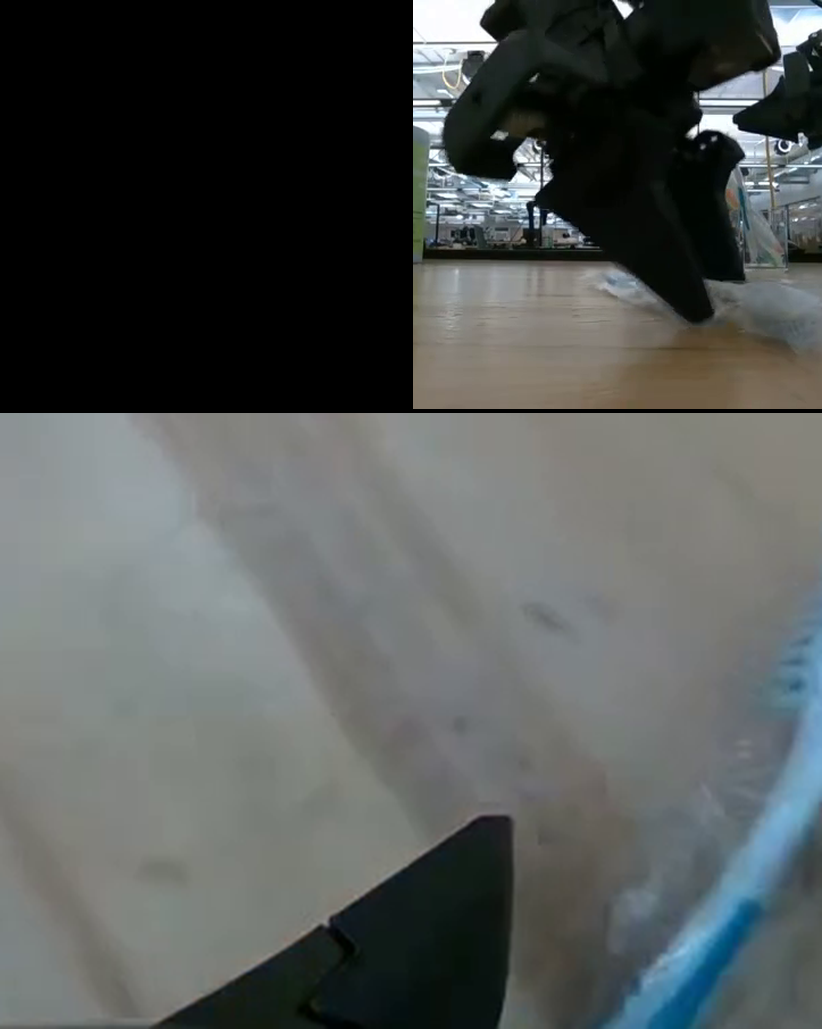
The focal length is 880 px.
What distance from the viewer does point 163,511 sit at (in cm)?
14.0

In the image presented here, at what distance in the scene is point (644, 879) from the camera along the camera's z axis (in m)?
0.112

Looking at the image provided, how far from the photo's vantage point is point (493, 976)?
0.093m

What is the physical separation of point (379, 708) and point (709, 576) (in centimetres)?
5.0

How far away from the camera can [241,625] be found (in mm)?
133

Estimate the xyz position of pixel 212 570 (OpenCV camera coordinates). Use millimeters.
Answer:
(-28, -22, 136)

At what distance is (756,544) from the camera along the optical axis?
4.51 inches

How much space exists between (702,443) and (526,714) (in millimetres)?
46

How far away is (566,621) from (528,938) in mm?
43

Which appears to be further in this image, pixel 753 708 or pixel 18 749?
pixel 18 749

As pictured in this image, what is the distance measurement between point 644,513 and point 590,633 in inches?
0.75

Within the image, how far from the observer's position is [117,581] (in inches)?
5.52

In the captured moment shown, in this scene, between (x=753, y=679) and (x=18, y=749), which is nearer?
(x=753, y=679)

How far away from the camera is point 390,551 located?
0.424 ft

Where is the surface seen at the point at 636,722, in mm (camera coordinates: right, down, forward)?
(30, 0, 116)

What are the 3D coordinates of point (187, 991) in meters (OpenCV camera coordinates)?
(-0.029, 0.037, 0.128)

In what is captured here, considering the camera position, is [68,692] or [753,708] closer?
[753,708]

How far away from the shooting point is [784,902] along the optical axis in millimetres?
107

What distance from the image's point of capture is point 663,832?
112 mm

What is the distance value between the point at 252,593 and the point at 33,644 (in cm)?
3.4

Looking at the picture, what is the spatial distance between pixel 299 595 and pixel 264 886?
0.136 ft
